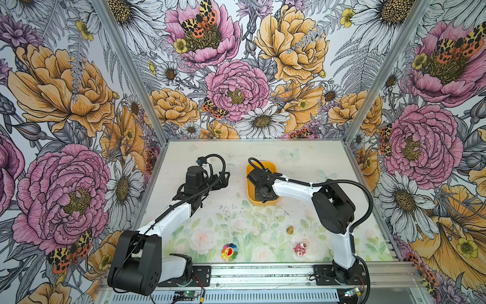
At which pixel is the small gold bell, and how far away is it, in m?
(289, 230), 0.850 m
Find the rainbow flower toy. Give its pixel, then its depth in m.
(229, 251), 0.800 m
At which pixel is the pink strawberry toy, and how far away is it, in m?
(300, 249), 0.776 m
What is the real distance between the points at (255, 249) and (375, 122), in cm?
88.5
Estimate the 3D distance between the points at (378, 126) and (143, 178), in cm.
126.9
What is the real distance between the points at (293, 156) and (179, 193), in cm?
71.8
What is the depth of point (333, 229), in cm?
53.7
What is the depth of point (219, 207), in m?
0.948
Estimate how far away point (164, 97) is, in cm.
104.3
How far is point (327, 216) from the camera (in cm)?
52.4
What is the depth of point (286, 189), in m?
0.645
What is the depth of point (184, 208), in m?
0.592
